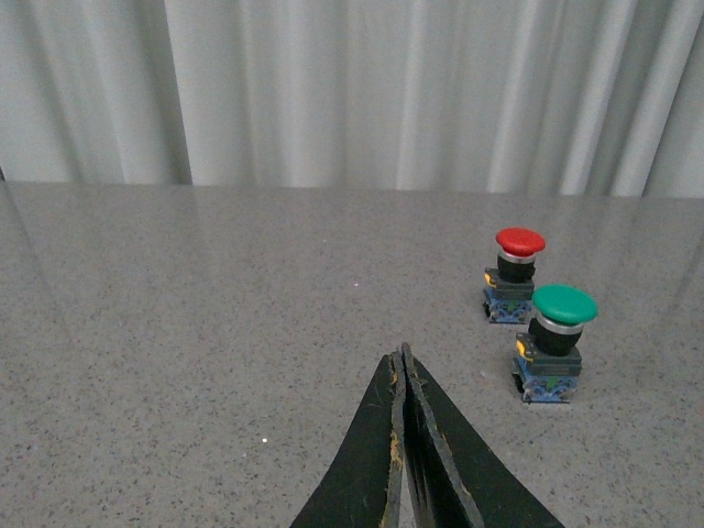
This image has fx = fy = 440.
Q: What distance is the surface at (535, 488) from the camera at (centimeters)? Roughly is fine. Answer in JSON.
A: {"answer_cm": 24}
Q: If I drew a straight line from the surface at (672, 328) to the surface at (675, 457), how long would it be (centimeters)? Roughly is fine. Answer in JSON.
A: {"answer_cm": 15}
Q: Distance, the surface at (535, 488) to the surface at (233, 172) (centimeters)? Roughly is fine. Answer in JSON.
A: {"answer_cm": 60}
Q: Please estimate how far the surface at (166, 318) lies from the surface at (366, 450). Give it in centimeters. Roughly is fine. Answer in JSON.
A: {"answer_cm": 35}
Q: Less than 14 centimetres between the lens and the surface at (675, 457)? Answer in JSON.
A: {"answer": false}
